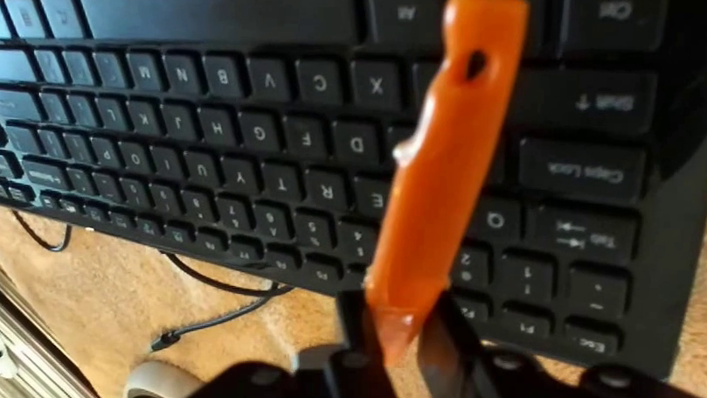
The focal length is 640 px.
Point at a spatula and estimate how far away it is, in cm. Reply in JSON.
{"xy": [444, 162], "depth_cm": 12.5}
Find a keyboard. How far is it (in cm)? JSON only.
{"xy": [236, 136], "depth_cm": 22.3}
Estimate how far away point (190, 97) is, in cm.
22.9
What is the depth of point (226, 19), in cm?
19.3
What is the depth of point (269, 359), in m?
0.390
